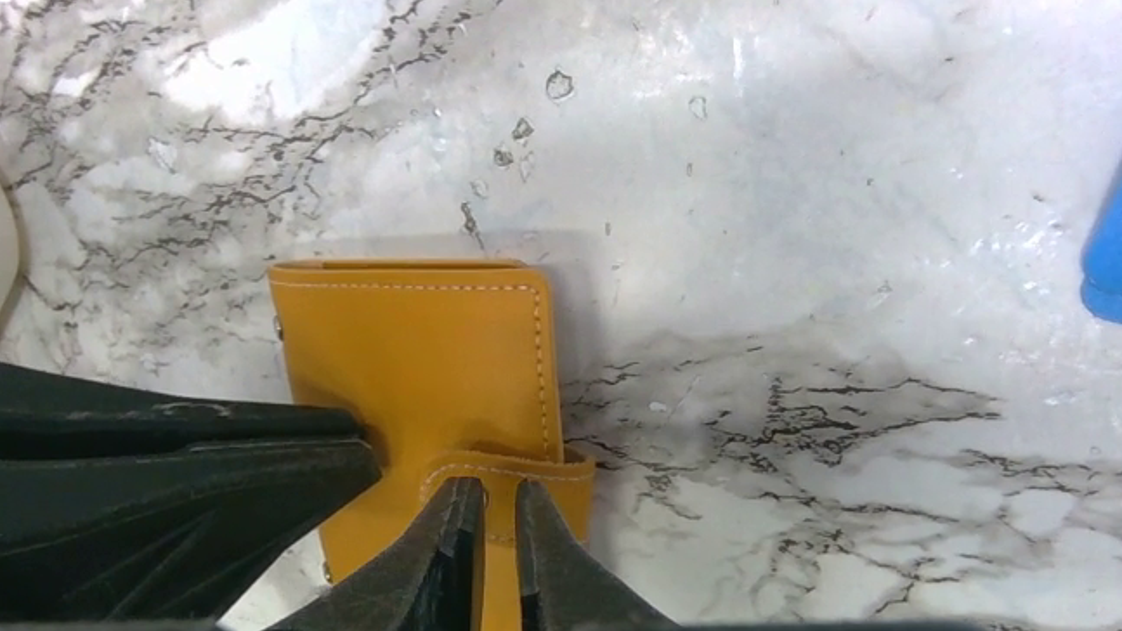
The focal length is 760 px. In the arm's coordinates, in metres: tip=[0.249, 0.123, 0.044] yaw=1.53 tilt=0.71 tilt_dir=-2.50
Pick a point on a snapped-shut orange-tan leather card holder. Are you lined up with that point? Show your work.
Snapped-shut orange-tan leather card holder: pixel (420, 342)
Going straight down, the gripper lands at: (545, 457)
Gap right in the image ≈ -0.030 m
Gap up in the image ≈ 0.024 m
Image right, in the arm's axes = (cos(yaw), sin(yaw)) = (cos(1.53), sin(1.53)) = (0.041, 0.999)
Image up, in the arm's axes = (-sin(yaw), cos(yaw)) = (-0.999, 0.041)
Move = gap right · image right + gap up · image up = -0.030 · (0.041, 0.999) + 0.024 · (-0.999, 0.041) = (-0.025, -0.029) m
Goal = tip + move = (0.249, 0.123) + (-0.025, -0.029) = (0.224, 0.094) m
Length of the move = √((-0.025)² + (-0.029)²) = 0.038 m
Lined up (within 0.02 m)? 0.038 ≥ 0.02, so no
